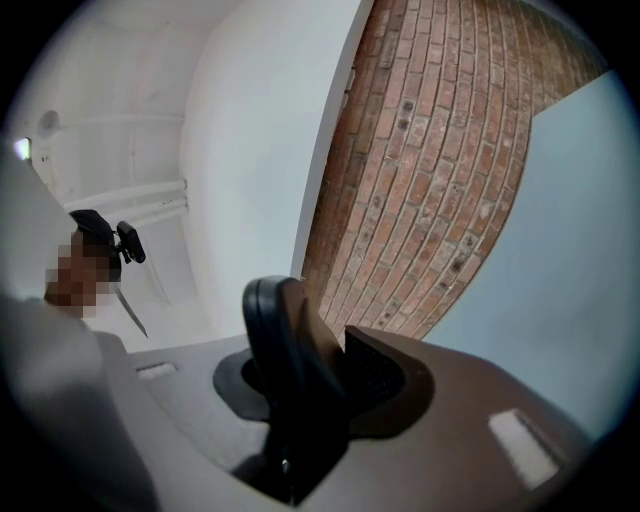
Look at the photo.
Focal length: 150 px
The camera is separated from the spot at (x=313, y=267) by 73.8 centimeters.
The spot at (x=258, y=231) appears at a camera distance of 65.1 centimeters.
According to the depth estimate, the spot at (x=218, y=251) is 94.5 centimeters from the camera.
